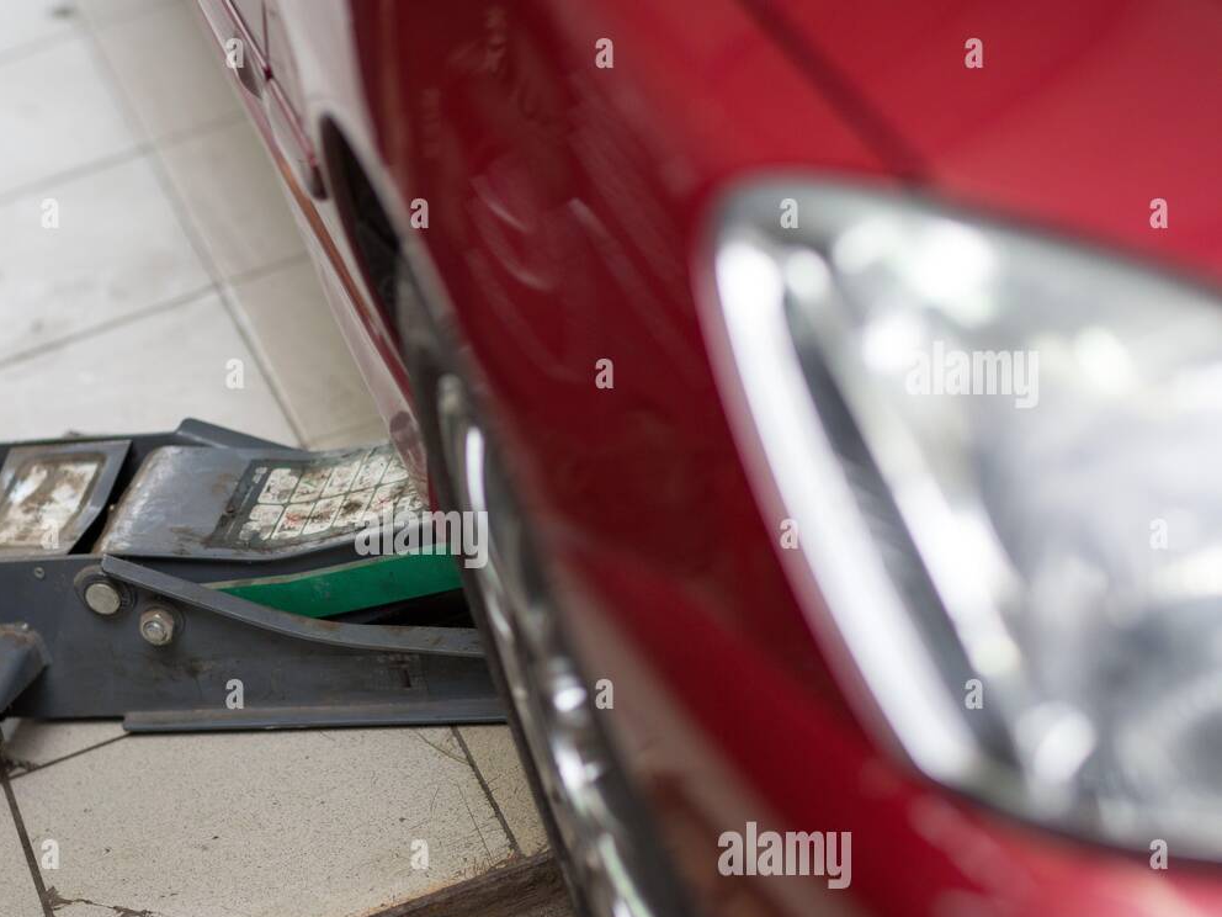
### Distance of the white floor tile near (246, 844) from the lens in metres?
1.8 m

### Distance between the white floor tile near (246, 844) and the green painted metal part near (352, 583) please
Give it in metres.
0.2 m

